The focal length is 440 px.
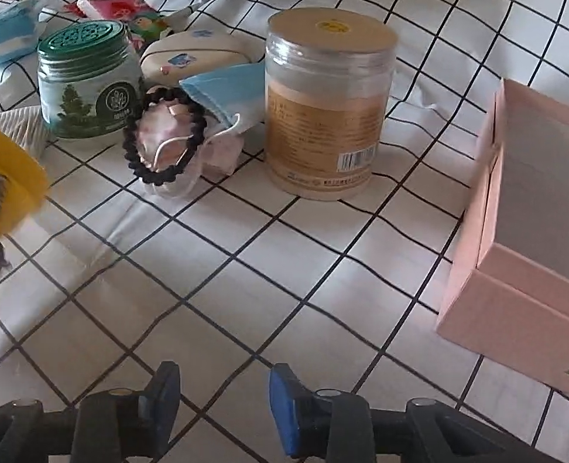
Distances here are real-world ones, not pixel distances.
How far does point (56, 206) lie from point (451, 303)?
247 millimetres

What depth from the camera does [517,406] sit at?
0.618 ft

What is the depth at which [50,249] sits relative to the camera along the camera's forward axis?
236 mm

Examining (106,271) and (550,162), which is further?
(550,162)

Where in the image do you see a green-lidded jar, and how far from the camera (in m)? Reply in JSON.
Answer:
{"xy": [89, 81], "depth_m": 0.266}

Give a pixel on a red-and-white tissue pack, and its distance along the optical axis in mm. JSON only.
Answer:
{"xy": [110, 0], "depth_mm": 373}

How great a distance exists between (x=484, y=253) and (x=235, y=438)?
0.437ft

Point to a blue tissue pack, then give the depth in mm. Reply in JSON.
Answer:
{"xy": [3, 31], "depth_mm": 324}

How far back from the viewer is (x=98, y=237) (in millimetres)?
247

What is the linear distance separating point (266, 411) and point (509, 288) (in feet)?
0.40

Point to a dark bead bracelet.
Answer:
(167, 139)

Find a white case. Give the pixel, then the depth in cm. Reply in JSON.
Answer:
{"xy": [194, 51], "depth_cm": 34.2}

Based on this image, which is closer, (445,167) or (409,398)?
(409,398)

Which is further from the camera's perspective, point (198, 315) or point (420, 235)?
point (420, 235)

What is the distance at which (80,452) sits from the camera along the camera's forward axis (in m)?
0.06

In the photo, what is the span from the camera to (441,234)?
26.5 centimetres

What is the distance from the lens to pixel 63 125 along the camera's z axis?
0.915 ft

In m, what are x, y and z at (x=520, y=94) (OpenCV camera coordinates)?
(0.184, -0.108, 0.290)

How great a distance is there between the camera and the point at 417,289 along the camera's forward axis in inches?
9.24

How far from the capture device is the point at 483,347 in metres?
0.20

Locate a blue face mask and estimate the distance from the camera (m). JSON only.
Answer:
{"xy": [225, 88], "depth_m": 0.261}

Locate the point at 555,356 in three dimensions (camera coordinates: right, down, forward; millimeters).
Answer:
(138, 57, 181)

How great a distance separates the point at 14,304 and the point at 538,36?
1.502ft
